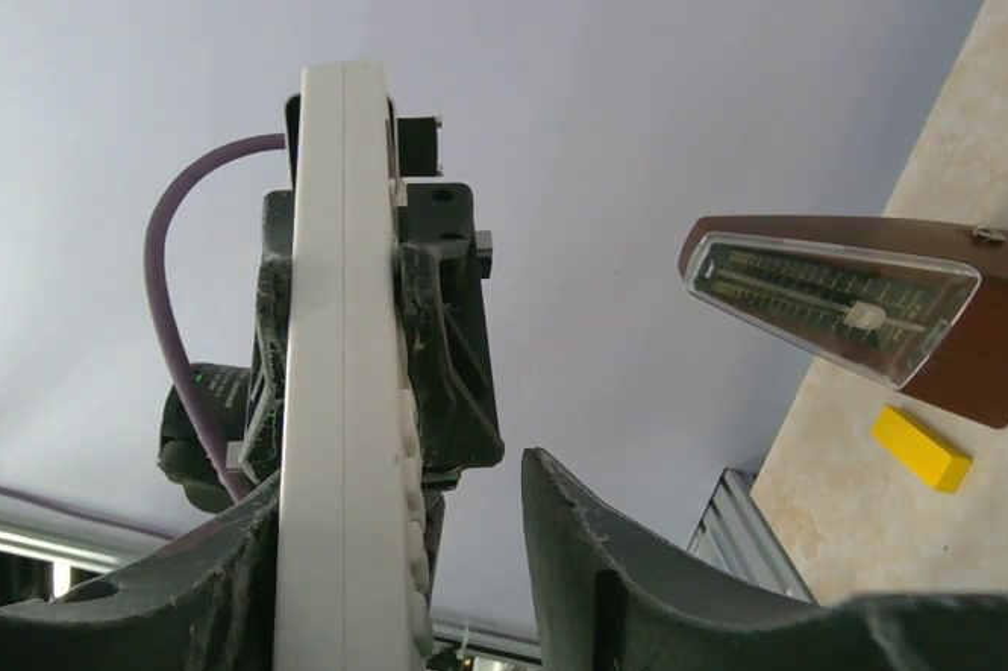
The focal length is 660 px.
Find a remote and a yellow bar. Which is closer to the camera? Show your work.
Remote: at (344, 379), depth ≈ 11.1 cm
Yellow bar: at (920, 447), depth ≈ 42.3 cm
Compare the depths: 11.1 < 42.3
Closer: remote
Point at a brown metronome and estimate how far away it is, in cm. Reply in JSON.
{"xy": [863, 311], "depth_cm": 36.5}
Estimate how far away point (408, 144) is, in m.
0.25
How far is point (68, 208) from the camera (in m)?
0.64
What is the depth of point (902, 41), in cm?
53.0
